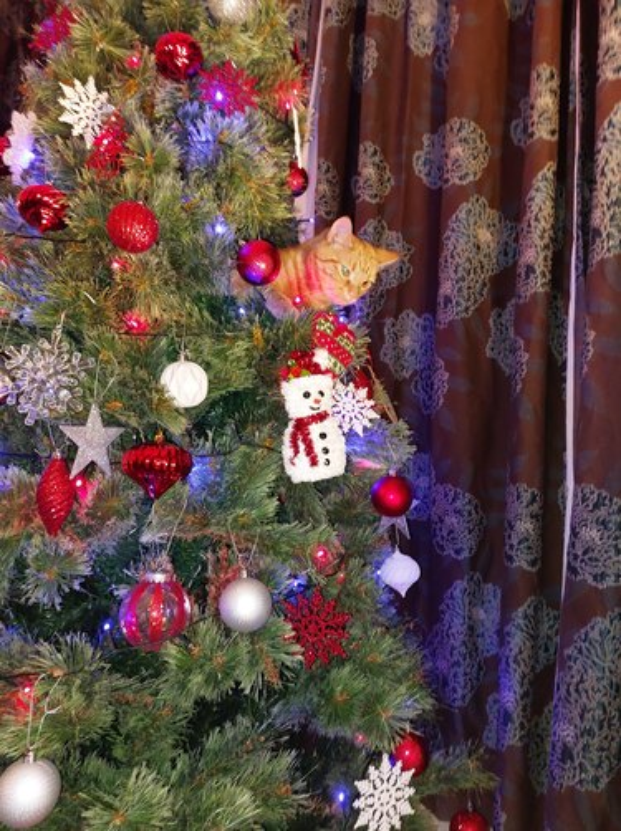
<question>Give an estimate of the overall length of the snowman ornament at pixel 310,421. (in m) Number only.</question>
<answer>0.16</answer>
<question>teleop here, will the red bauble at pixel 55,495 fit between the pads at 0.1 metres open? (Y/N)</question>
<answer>Y</answer>
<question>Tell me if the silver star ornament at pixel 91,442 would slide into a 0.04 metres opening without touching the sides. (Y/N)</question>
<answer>N</answer>
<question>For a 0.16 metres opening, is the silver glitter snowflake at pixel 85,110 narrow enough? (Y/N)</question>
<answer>Y</answer>
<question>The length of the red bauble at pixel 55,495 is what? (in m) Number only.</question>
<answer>0.09</answer>
